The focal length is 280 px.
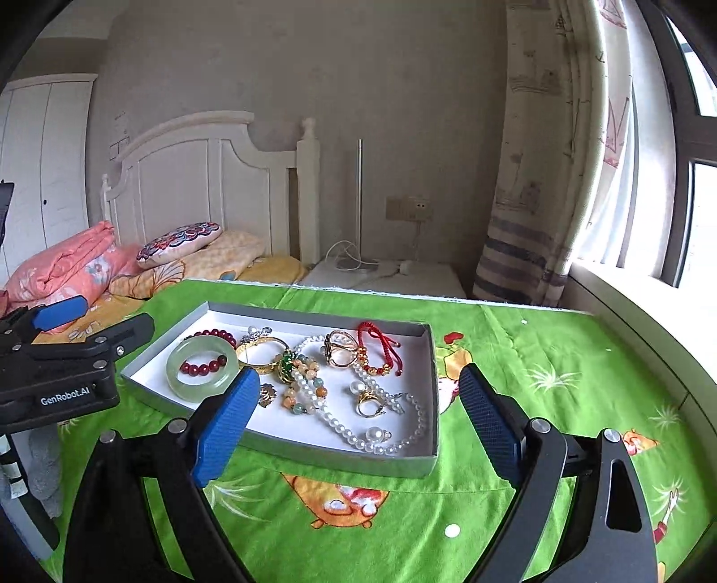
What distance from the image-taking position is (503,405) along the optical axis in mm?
77

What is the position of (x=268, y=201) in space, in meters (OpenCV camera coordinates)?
(-0.372, -0.386, 1.023)

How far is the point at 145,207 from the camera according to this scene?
1.111 metres

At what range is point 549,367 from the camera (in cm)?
26.2

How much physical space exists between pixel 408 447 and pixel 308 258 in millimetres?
970

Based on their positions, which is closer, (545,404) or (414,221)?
(545,404)

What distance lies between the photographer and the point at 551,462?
0.049 m

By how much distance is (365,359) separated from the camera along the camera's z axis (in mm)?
273

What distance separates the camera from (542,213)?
0.597m

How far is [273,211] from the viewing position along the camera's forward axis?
1038 millimetres

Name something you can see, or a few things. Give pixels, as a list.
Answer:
- window (699,189)

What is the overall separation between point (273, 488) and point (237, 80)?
1.377 metres

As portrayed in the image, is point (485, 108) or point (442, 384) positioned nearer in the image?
point (442, 384)

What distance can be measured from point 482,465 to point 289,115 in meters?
1.183

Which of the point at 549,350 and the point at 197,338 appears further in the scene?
the point at 549,350

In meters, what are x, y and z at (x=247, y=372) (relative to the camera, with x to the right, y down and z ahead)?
(-0.045, 0.030, 0.101)

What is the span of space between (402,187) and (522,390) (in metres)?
0.890

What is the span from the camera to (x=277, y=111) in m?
0.896
